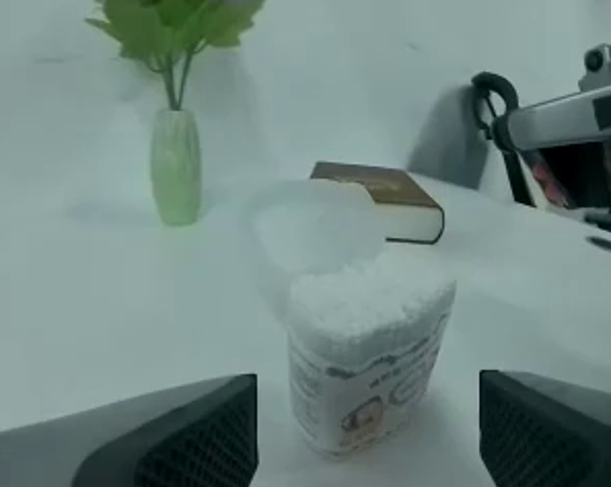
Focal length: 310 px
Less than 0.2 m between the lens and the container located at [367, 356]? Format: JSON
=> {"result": true}
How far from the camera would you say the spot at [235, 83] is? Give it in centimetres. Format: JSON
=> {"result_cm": 45.8}
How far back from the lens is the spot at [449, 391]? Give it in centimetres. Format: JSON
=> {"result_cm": 15.2}
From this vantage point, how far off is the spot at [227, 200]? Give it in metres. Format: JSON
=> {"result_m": 0.459}
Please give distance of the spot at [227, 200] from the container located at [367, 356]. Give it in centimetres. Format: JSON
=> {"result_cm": 40.0}
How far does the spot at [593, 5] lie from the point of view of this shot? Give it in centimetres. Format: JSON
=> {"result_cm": 141.9}
